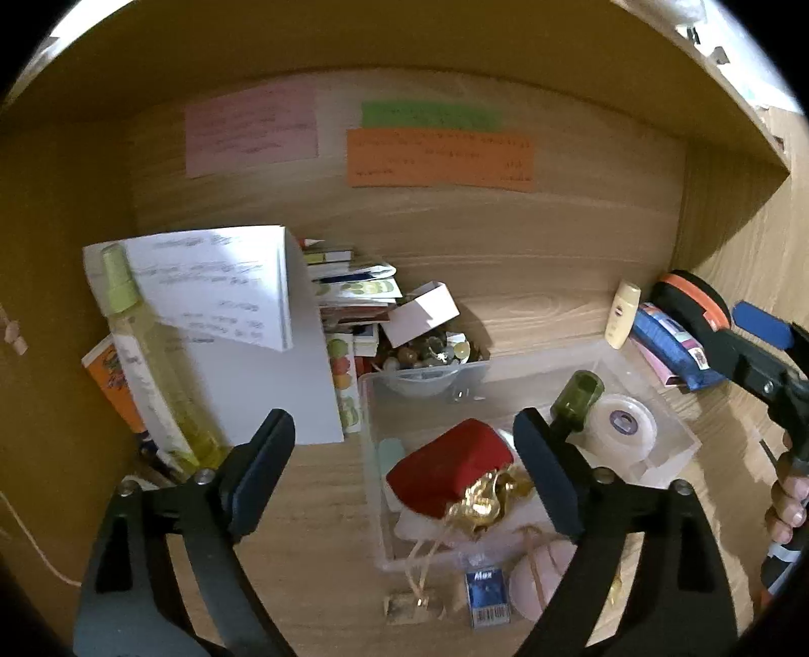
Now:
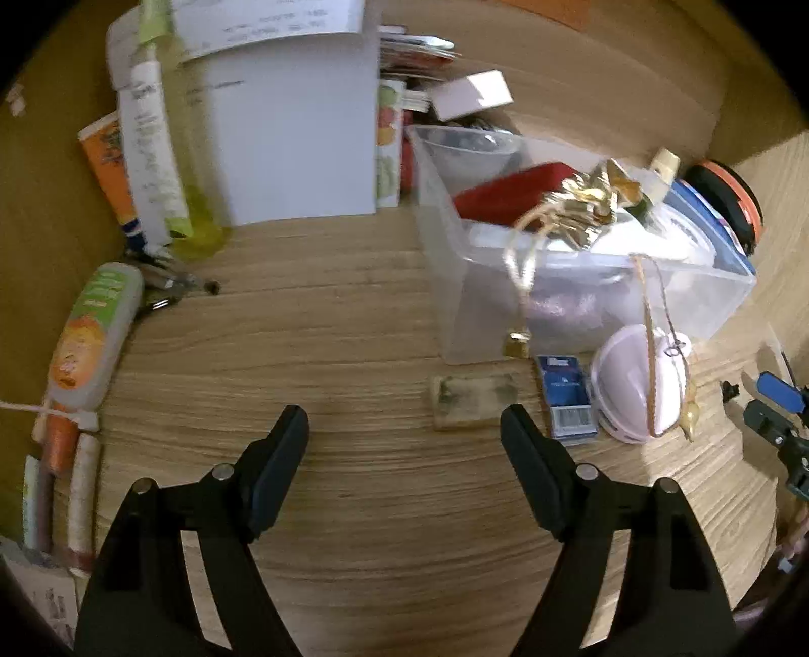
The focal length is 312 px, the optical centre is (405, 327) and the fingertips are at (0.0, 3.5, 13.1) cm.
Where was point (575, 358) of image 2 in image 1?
[499, 569]
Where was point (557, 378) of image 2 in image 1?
[480, 588]
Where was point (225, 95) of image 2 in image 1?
[202, 348]
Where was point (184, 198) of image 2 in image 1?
[186, 441]
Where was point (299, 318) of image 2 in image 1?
[290, 546]
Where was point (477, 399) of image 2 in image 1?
[414, 611]
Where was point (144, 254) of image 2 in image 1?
[158, 459]
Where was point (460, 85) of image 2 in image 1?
[409, 309]
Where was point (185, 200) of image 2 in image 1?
[187, 442]
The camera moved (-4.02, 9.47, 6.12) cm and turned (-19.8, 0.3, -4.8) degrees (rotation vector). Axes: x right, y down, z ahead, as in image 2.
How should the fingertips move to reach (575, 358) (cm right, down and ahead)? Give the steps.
In image 1: (499, 569)
Lens distortion: large, but it has little effect on this depth
Corrected for the turn = (499, 569) rotated by (19.8, -0.3, 4.8) degrees = (468, 434)
Disparity in x = 468 - 575 = -107 px
Pixels from centre = 468 - 405 = 63 px
Depth = (focal length * move right - pixels from centre * move ahead) / disparity = (312 * (-4.02) - 63 * 6.12) / (-107) = (-1254.24 - 385.56) / (-107) = -1639.8 / (-107) = 15.3 cm
Right of the camera ~ 9.4 cm
Down from the camera ~ 1.7 cm
From the fingertips = (right, down, depth) - fingertips = (9.4, 1.7, 15.3) - (0.0, 3.5, 13.1) = (9.4, -1.8, 2.2) cm
If I closed now, would that point be between the fingertips? no
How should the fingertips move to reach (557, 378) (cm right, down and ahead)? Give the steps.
In image 1: (480, 588)
Lens distortion: large, but it has little effect on this depth
Corrected for the turn = (480, 588) rotated by (19.8, -0.3, 4.8) degrees = (451, 445)
Disparity in x = 451 - 557 = -106 px
Pixels from centre = 451 - 405 = 46 px
Depth = (focal length * move right - pixels from centre * move ahead) / disparity = (312 * (-4.02) - 46 * 6.12) / (-106) = (-1254.24 - 281.52) / (-106) = -1535.76 / (-106) = 14.5 cm
Right of the camera ~ 7.9 cm
Down from the camera ~ 2.6 cm
From the fingertips = (right, down, depth) - fingertips = (7.9, 2.6, 14.5) - (0.0, 3.5, 13.1) = (7.9, -0.9, 1.4) cm
If I closed now, would that point be between the fingertips? no
